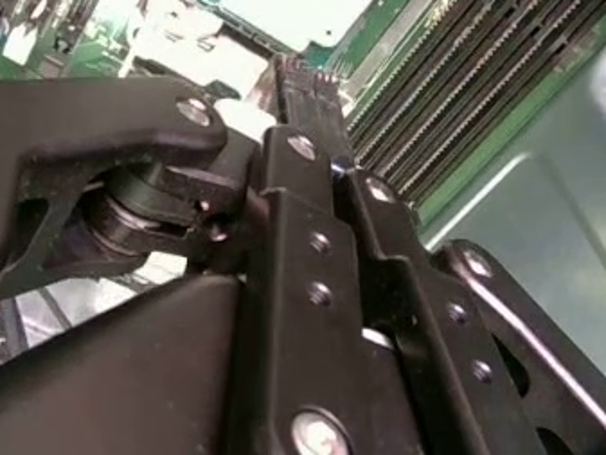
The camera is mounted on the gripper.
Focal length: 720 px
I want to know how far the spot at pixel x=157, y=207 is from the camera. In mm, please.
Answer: 115
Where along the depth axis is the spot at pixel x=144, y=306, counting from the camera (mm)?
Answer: 82
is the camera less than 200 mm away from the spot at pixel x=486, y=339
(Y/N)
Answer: Y
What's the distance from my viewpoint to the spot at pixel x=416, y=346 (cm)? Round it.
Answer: 10
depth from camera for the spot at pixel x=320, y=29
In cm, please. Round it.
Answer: 21
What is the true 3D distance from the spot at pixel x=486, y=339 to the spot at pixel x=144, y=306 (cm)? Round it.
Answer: 5
